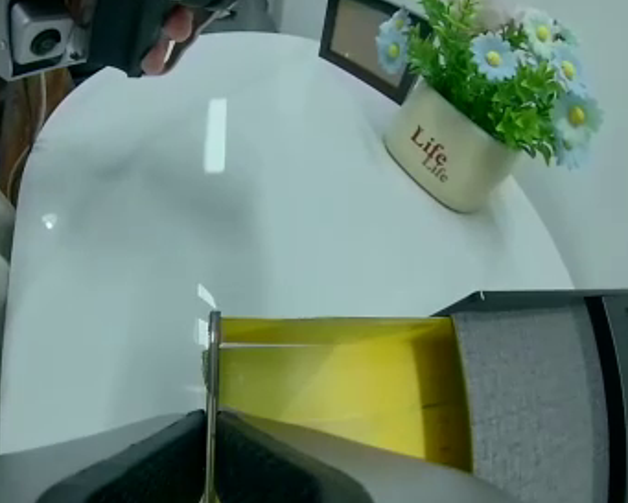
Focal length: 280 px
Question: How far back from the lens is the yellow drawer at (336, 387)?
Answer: Somewhere near 15.1 cm.

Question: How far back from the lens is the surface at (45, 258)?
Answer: Somewhere near 14.3 cm.

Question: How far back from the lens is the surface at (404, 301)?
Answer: Somewhere near 21.1 cm.

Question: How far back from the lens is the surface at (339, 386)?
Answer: Somewhere near 15.2 cm.

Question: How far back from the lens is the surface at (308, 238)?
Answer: Somewhere near 21.4 cm.

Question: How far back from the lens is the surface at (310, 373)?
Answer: Somewhere near 14.9 cm.

